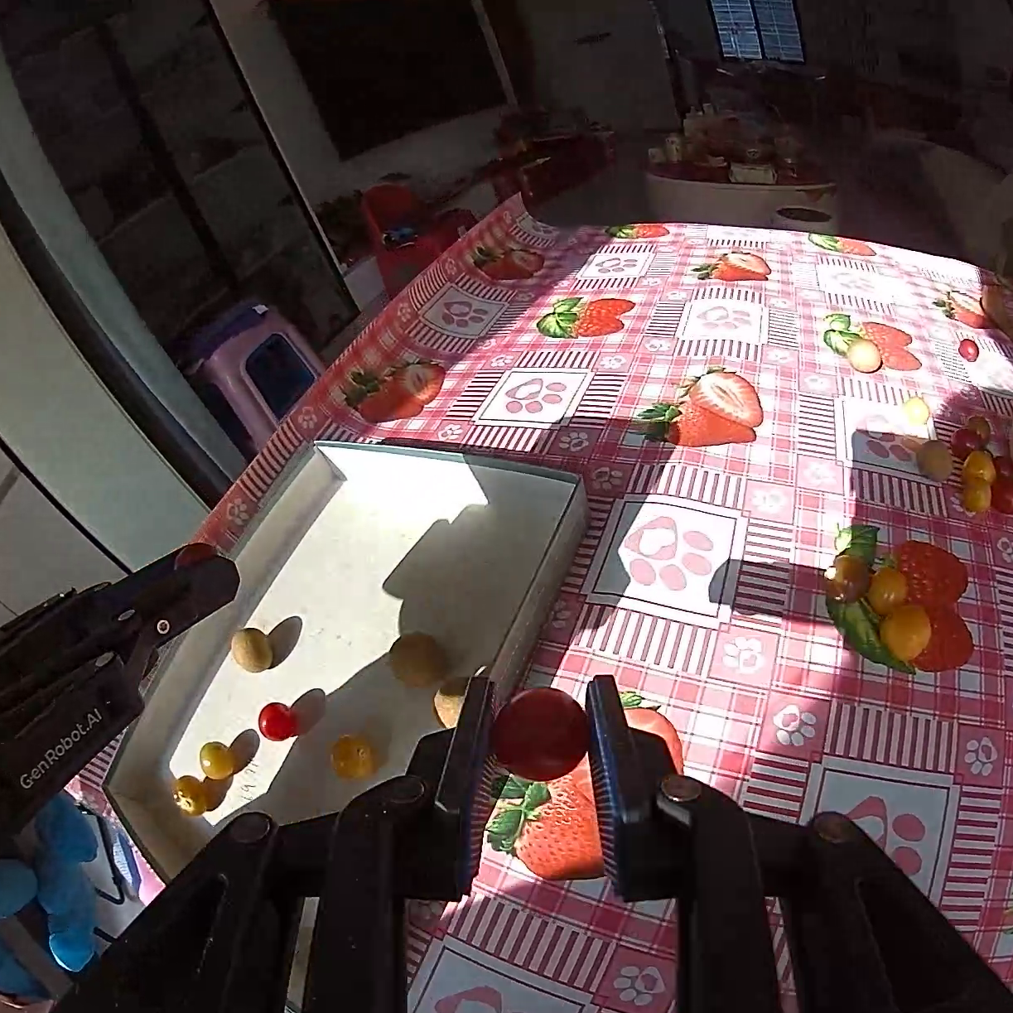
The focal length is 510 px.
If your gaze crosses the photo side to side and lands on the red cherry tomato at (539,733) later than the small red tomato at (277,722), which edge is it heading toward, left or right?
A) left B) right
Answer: B) right
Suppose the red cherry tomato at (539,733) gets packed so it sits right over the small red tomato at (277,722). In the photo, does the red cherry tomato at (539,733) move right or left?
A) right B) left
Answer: B) left
